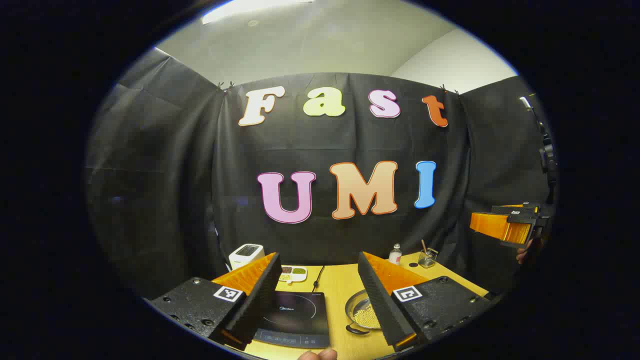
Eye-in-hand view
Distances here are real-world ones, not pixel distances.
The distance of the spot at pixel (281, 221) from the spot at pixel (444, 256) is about 100.7 centimetres.
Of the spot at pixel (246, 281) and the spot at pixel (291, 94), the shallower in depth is the spot at pixel (246, 281).
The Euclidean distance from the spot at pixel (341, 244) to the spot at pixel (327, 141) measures 60.8 centimetres.
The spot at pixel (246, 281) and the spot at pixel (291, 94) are 98.7 centimetres apart.
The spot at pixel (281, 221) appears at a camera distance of 79.0 centimetres.
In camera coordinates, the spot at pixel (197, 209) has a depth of 69.4 centimetres.
